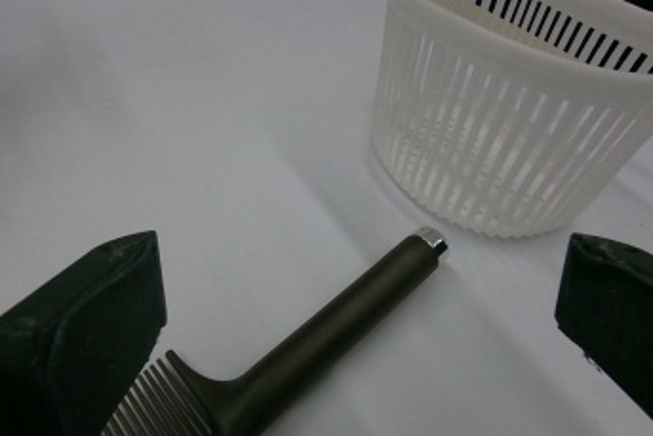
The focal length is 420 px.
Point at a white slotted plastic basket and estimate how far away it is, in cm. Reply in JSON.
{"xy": [534, 82], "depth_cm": 14.2}
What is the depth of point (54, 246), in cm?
18.6
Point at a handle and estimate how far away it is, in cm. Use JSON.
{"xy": [307, 353], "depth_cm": 14.5}
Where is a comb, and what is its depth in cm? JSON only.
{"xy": [183, 410], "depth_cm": 13.5}
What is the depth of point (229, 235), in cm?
19.8
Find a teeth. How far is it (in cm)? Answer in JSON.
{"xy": [158, 421], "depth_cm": 13.3}
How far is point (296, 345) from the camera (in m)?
0.146
